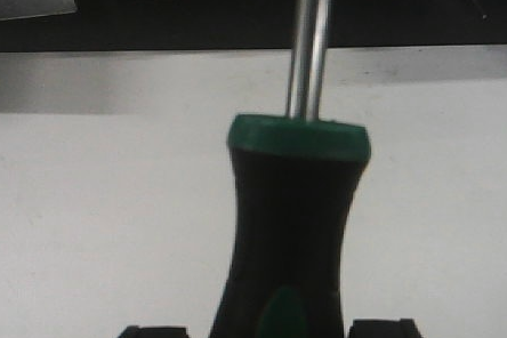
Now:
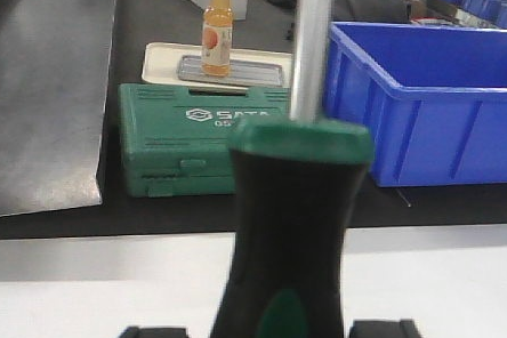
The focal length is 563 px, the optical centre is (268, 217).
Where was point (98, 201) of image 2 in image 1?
[72, 8]
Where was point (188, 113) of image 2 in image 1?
out of view
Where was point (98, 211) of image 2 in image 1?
[77, 17]
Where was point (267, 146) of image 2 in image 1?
moved
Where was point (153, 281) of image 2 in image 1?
[151, 116]
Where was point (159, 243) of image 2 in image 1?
[158, 64]
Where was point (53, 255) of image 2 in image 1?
[24, 76]
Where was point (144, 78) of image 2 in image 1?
out of view
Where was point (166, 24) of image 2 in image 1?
out of view
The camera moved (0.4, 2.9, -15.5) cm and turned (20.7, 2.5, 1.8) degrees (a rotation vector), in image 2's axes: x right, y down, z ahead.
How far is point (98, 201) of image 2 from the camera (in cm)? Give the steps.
Match in image 1: (72, 8)
Lens distortion: small
Without the rotation = (72, 8) rotated by (-20.7, -2.5, -1.8) degrees = (54, 225)
Shift in x = 54 − 98 = -44 px
Pixels from centre = 54 − 268 = -214 px
Depth = (focal length × move right − pixels from centre × move ahead) ÷ shift = (563 × 0.4 − (-214) × (-15.5)) ÷ (-44) = (225.2 − 3317) ÷ (-44) = -3091.8 ÷ (-44) = 70.3 cm
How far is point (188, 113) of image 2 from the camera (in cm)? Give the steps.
Match in image 1: out of view, so can't triangulate
Estimated depth ≈ 89.1 cm
